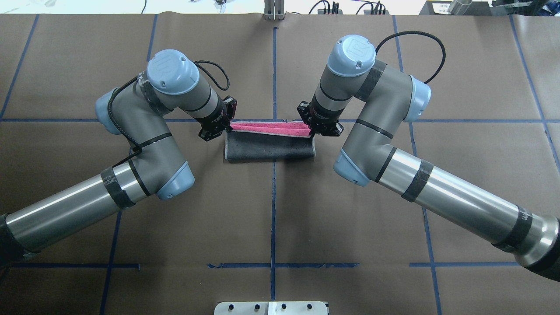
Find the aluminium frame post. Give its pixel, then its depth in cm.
(274, 9), 98.9 cm
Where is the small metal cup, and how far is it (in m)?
(456, 7), 1.081 m
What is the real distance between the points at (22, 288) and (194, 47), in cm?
78.9
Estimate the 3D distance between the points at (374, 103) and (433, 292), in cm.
49.9
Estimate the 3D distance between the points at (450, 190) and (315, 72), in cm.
57.5
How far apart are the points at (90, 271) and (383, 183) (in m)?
0.712
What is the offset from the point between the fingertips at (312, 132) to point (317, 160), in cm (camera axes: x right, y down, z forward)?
1.6, 7.7, 1.5
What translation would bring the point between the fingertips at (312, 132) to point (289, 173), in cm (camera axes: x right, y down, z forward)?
-6.2, 11.3, 0.1
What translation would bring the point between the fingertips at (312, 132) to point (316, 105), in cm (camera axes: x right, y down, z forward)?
-0.9, -4.6, -16.7
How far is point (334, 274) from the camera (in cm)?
74.9
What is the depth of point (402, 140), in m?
0.881
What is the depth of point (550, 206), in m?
0.817
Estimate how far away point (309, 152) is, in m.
0.846
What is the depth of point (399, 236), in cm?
78.6
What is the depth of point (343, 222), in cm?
79.4
